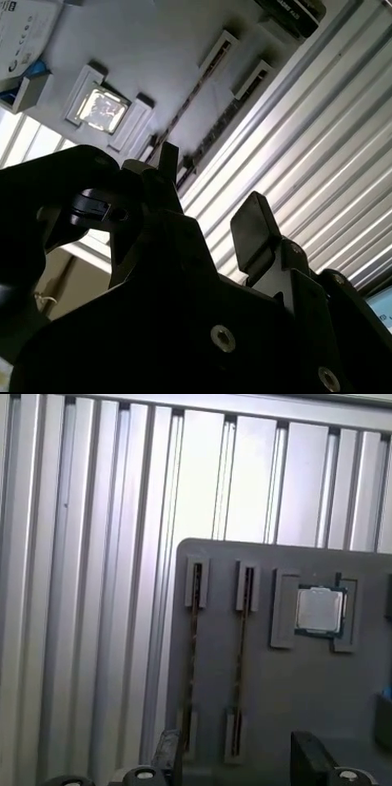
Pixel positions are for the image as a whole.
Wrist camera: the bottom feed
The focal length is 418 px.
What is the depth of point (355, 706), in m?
0.316
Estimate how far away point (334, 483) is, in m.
0.311
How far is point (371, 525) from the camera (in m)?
0.313
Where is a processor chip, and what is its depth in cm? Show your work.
Position in the image: (320, 610)
Endpoints: (296, 608), (342, 612)
Size in the image = √((342 - 296)² + (612 - 608)²) = 46 px
Real size ≈ 3.3 cm
Distance from the camera = focal length × real size / size in the image = 418 × 3.3 / 46 = 30.0 cm
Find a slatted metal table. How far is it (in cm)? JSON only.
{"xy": [27, 567], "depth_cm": 30.8}
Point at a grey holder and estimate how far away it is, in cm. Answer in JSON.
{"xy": [311, 683], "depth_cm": 31.4}
